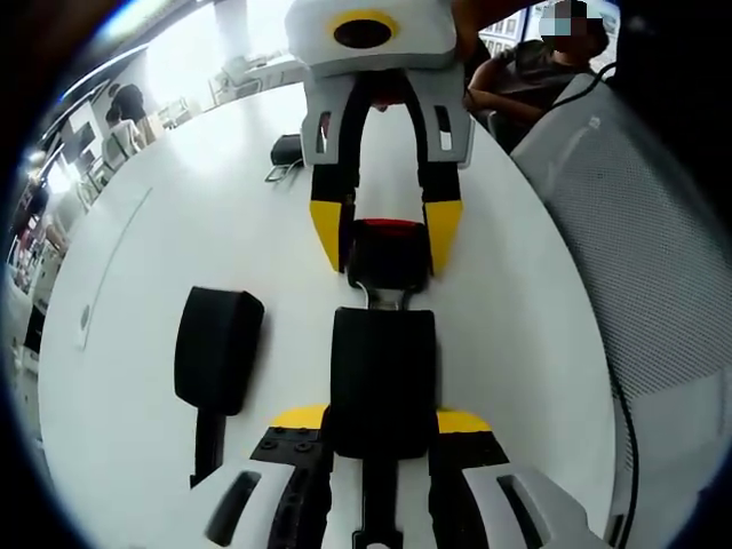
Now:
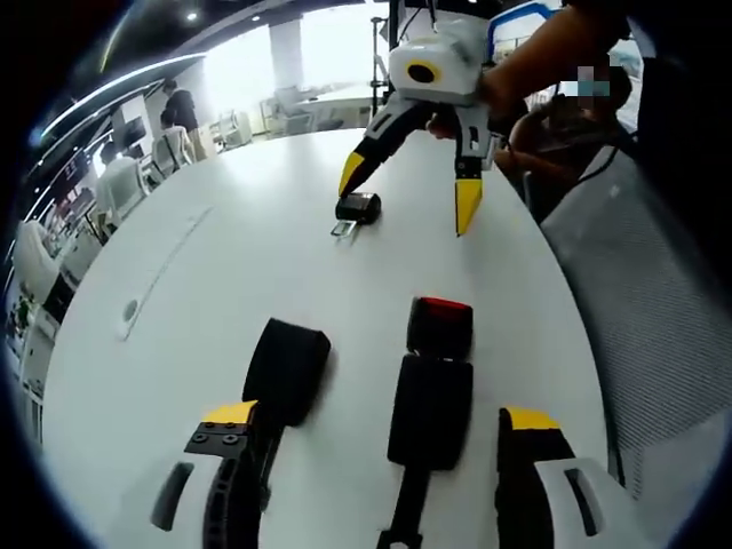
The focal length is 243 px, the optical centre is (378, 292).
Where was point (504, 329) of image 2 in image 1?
[478, 263]
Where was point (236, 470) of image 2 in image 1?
on the gripper
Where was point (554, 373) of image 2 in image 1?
[545, 314]
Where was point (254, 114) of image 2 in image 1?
[203, 93]
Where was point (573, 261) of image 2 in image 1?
[551, 188]
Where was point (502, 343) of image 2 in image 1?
[477, 280]
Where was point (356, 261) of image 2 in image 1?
[292, 204]
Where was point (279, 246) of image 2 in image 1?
[213, 206]
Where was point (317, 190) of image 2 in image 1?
[259, 144]
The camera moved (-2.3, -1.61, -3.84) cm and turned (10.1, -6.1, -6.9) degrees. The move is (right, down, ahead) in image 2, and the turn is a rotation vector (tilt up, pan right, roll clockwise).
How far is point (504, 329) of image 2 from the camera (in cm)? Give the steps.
Same point in image 1: (478, 263)
Lens distortion: too large to triangulate
Depth by eye ≈ 19.6 cm
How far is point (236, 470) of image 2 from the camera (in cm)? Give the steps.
Same point in image 1: it moves with the camera, so can't triangulate
Depth by eye ≈ 5.1 cm
